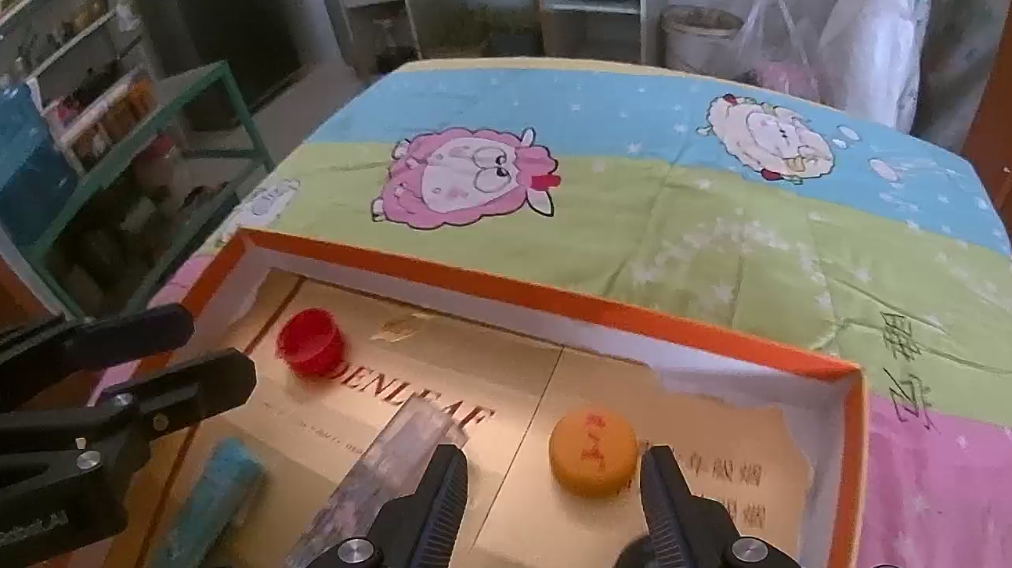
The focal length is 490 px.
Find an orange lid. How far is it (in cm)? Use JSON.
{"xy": [594, 440], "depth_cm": 15.6}
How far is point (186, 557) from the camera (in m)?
0.137
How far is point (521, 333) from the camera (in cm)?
19.7
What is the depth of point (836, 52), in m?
0.918
